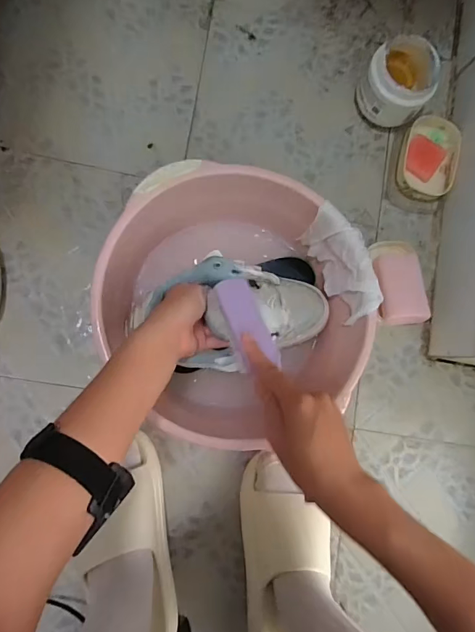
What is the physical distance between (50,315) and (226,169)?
0.302 meters

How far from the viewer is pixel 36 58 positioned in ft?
1.849

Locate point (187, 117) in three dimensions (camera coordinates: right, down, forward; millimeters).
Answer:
(-74, -293, 591)

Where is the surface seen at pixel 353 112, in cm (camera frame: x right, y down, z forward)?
(18.0, -31.8, 62.5)

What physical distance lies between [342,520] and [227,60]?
0.627 metres

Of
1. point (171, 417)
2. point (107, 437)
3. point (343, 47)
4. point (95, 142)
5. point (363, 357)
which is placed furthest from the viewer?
point (343, 47)

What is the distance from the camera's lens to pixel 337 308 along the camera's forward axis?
0.528 meters

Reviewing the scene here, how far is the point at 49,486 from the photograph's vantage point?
0.819ft

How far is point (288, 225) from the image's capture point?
20.78 inches

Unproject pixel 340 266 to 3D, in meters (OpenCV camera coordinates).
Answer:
(0.125, -0.060, 0.486)

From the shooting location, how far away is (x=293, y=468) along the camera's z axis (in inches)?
13.04

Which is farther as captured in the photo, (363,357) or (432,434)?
(432,434)

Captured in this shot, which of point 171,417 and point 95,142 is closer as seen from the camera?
point 171,417

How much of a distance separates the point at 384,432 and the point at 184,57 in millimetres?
630

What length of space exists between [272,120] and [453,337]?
41.0cm

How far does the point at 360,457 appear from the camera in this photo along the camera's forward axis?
574 millimetres

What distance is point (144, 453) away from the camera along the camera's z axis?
1.658 feet

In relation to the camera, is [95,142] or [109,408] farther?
[95,142]

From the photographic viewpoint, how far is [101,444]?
0.959ft

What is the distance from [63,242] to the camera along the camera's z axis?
54.5 cm

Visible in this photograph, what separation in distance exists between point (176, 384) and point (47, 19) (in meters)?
0.546

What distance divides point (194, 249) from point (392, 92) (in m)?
0.357

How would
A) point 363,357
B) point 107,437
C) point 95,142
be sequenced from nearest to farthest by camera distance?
point 107,437 < point 363,357 < point 95,142
